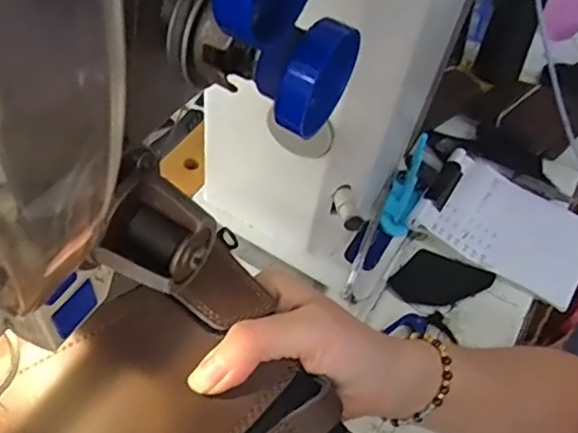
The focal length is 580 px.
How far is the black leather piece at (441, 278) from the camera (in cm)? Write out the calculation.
Edge pixels: (386, 282), (495, 275)
Physical size ≈ 9.2 cm
Size in pixels = √((495 - 386)² + (282 - 275)²) = 109 px
Depth = focal length × physical size / size in pixels = 580 × 9.2 / 109 = 49.0 cm
